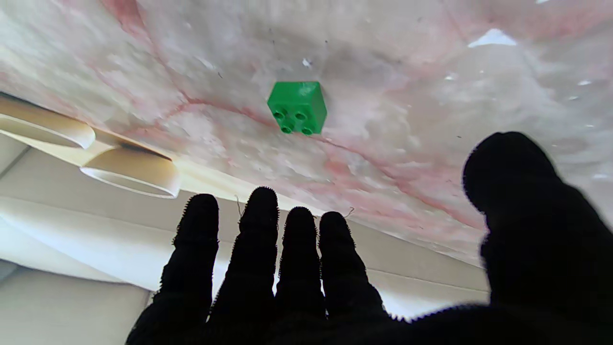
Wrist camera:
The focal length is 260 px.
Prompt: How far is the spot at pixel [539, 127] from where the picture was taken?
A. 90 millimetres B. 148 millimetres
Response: B. 148 millimetres

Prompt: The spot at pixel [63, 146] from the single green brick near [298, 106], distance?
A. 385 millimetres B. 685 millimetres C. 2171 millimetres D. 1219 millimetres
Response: A. 385 millimetres

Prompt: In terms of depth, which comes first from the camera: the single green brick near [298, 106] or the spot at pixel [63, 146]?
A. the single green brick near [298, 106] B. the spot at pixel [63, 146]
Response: A. the single green brick near [298, 106]

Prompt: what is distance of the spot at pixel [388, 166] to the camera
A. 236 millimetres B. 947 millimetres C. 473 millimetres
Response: A. 236 millimetres

